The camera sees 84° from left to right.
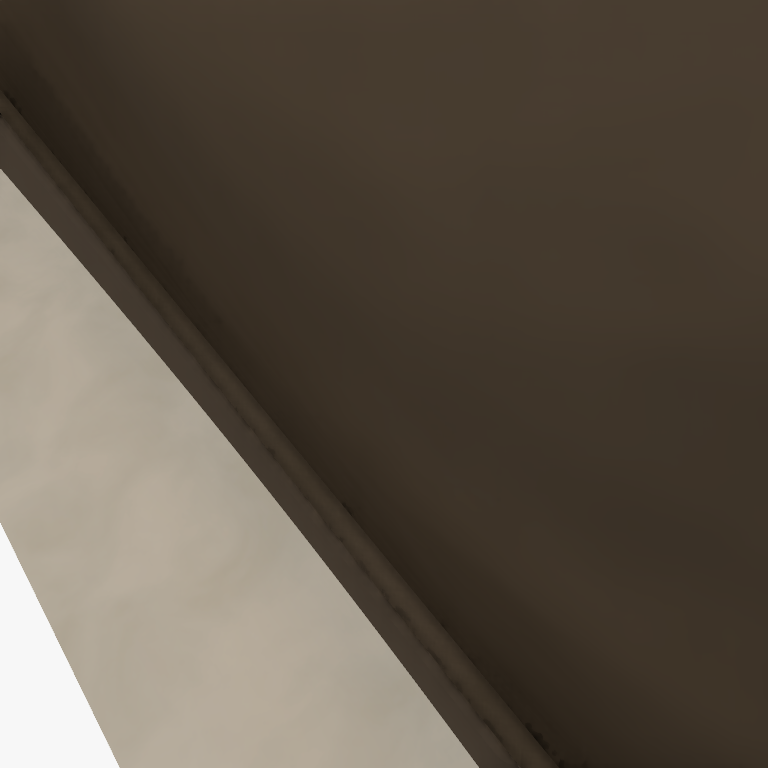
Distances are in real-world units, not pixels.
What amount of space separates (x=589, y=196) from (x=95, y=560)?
61.03 inches

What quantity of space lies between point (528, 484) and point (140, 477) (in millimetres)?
1454

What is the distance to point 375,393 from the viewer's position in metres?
0.259

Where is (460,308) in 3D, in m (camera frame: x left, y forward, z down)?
(-0.023, 0.129, -0.023)

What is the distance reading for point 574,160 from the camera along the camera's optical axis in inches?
2.88

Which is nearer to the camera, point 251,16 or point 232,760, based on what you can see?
point 251,16

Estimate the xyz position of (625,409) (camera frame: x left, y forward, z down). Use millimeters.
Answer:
(-57, 101, 6)

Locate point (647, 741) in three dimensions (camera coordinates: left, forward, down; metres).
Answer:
(-0.165, 0.267, 0.224)

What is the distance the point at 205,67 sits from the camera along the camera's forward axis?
0.163m

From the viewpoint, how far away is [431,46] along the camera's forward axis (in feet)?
0.266

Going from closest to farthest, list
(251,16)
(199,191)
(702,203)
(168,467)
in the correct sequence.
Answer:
(702,203) → (251,16) → (199,191) → (168,467)

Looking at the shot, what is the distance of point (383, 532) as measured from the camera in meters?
0.798

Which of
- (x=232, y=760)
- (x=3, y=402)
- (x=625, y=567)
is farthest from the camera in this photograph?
(x=3, y=402)

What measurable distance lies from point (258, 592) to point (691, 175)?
1.361 meters

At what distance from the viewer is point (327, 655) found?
44.96 inches

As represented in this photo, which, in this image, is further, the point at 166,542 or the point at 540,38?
the point at 166,542

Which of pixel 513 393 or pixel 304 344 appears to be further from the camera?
pixel 304 344

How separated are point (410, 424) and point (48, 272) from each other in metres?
2.020

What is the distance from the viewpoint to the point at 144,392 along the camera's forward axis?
146.5cm

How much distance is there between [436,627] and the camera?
1.174 m

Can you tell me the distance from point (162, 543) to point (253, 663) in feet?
1.406

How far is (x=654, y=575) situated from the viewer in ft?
0.450

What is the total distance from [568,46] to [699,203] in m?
0.030
